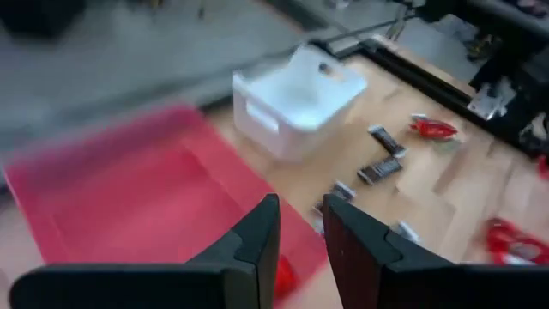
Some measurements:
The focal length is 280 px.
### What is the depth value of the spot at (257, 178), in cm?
29.5 cm

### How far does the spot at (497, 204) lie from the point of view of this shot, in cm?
44.2 cm

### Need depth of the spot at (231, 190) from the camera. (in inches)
13.6 in

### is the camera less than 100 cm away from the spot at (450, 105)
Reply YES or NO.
YES

